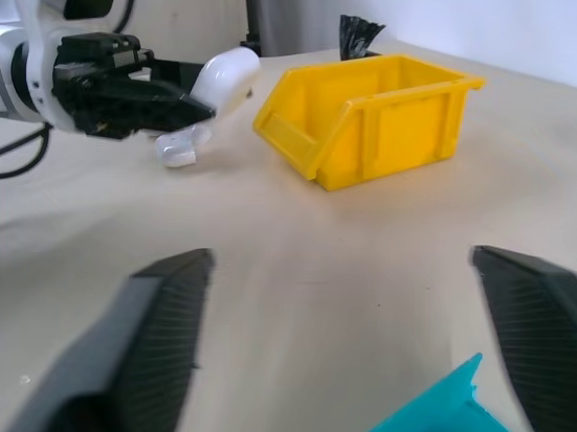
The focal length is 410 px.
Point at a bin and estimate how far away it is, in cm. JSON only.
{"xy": [356, 120], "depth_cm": 33.7}
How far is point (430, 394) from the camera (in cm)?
16.5
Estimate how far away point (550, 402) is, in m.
0.069
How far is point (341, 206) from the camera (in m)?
0.367
